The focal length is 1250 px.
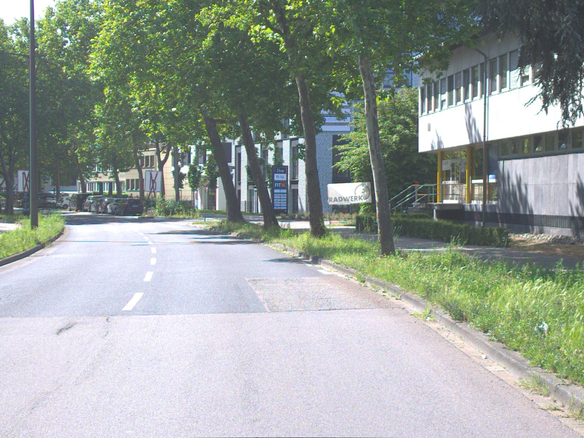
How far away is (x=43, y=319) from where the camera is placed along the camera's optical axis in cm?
1510

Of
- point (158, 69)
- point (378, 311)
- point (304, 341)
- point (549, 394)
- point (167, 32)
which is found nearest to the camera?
point (549, 394)

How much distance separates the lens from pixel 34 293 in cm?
1929

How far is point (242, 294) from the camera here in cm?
1870

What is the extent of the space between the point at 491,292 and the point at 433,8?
8739 millimetres

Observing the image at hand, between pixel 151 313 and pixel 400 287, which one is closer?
pixel 151 313

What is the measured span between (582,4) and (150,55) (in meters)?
22.6

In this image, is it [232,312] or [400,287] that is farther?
[400,287]

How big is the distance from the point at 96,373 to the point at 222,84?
45.3 m

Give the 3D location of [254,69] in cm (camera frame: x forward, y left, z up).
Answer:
(4656, 140, 554)

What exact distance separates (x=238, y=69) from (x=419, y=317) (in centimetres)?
3467

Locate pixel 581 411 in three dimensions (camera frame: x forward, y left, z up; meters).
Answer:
(8.35, -1.93, -1.27)

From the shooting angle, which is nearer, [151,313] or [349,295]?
[151,313]

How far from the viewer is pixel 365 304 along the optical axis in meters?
16.4

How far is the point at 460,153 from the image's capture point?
6334 cm

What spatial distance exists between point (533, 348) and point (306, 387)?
6.55 ft

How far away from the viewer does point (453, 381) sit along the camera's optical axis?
982cm

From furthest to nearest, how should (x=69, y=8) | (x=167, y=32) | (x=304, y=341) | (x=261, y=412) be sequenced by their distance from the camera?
1. (x=69, y=8)
2. (x=167, y=32)
3. (x=304, y=341)
4. (x=261, y=412)

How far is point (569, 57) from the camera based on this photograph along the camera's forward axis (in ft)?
95.2

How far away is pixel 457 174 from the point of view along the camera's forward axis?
74203 millimetres

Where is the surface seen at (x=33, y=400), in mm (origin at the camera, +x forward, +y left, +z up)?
(9244, 1913, -1335)

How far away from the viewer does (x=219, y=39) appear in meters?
44.6

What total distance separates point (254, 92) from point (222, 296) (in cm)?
2874
